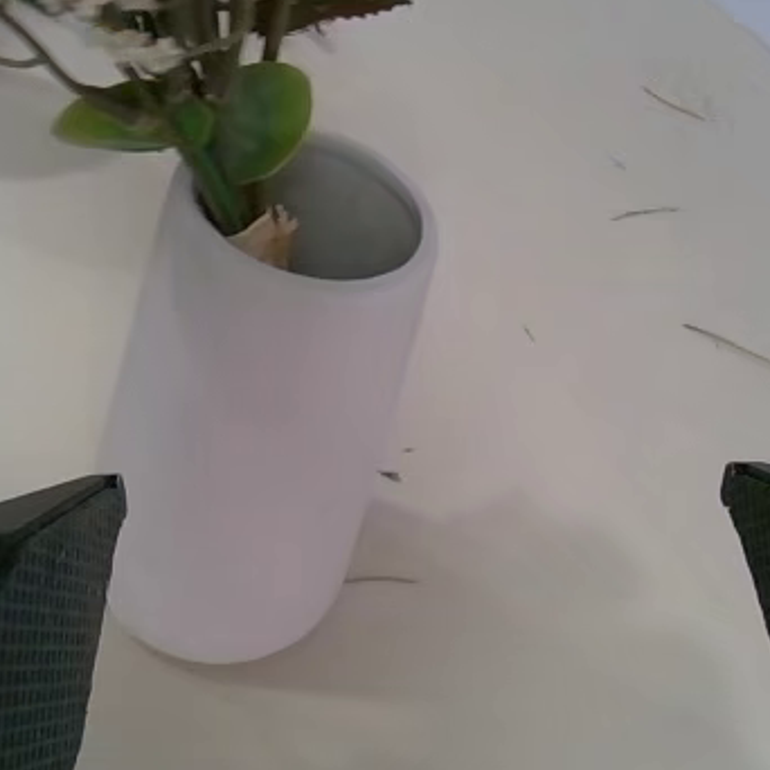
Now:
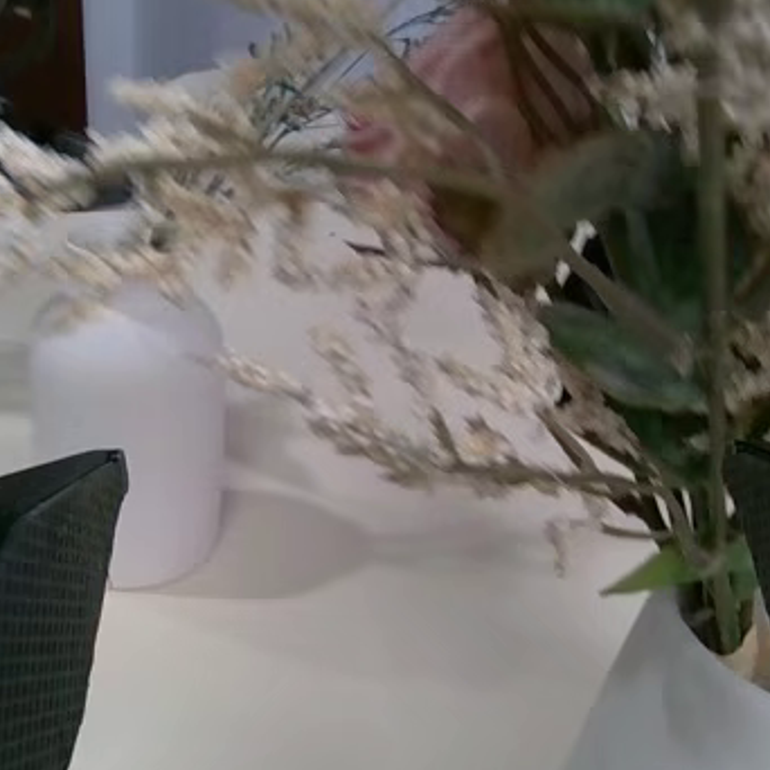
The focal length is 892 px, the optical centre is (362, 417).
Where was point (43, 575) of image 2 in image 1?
on the gripper
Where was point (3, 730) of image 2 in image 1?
on the gripper
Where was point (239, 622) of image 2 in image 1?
out of view
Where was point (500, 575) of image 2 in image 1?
hidden
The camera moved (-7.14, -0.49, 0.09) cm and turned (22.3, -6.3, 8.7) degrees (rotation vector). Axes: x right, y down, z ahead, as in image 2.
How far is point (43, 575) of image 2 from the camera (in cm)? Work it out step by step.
In image 1: it moves with the camera, so can't triangulate
Depth ≈ 7.7 cm
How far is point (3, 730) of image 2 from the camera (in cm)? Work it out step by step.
In image 1: it moves with the camera, so can't triangulate
Depth ≈ 6.8 cm
